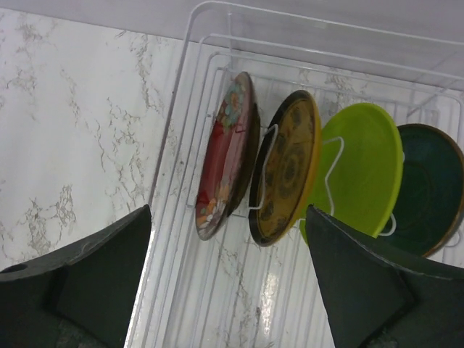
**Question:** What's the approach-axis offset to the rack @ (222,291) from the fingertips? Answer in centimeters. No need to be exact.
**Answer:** Around 3 centimetres.

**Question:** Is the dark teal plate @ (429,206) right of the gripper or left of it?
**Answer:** Right.

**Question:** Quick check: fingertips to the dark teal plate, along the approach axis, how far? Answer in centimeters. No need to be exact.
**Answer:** Around 6 centimetres.

